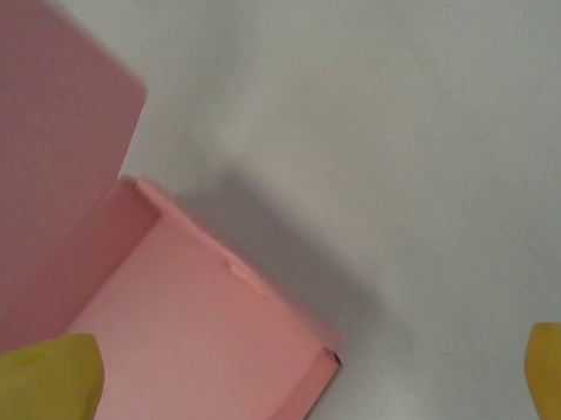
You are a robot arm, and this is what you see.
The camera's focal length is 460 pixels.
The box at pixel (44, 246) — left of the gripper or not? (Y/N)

Y

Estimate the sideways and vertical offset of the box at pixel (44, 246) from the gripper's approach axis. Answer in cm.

left: 9.5 cm, down: 2.5 cm

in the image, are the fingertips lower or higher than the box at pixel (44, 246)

lower

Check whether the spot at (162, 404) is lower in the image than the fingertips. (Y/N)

Y

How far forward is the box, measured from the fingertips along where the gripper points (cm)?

6.9 cm

